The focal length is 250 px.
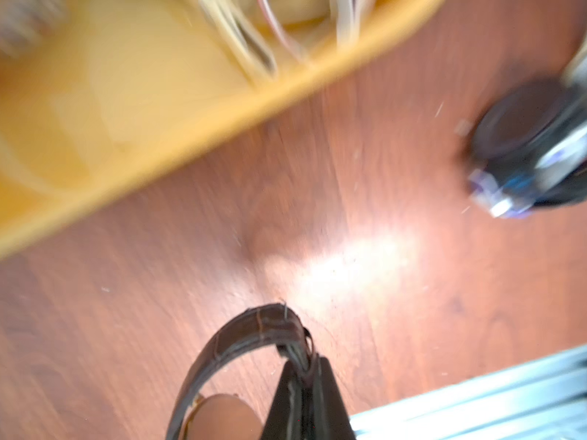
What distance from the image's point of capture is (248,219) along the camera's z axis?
158 millimetres

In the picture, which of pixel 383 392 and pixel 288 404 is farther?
pixel 383 392

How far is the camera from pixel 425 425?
0.20 metres

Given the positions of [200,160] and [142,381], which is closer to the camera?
[200,160]

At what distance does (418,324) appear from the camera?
0.578 feet

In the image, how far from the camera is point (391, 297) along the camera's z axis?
0.17 metres

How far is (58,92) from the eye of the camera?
141mm

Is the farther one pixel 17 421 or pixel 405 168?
pixel 17 421

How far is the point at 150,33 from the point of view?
135 millimetres

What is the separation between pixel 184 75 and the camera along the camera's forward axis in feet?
0.46

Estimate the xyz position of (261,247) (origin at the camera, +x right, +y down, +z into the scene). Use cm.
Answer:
(-2.1, 1.7, 16.2)

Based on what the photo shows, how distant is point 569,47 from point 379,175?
0.433 feet

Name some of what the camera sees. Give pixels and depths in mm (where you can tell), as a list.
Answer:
- yellow storage box (120,126): 145 mm
- black watch (531,141): 117 mm
- brown watch (244,335)

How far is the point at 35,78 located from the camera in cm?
13.9

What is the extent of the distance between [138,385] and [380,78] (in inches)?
9.95

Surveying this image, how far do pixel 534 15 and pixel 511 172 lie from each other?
91 mm

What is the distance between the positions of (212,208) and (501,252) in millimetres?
200

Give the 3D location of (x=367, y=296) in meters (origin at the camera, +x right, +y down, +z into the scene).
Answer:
(0.053, 0.051, 0.171)
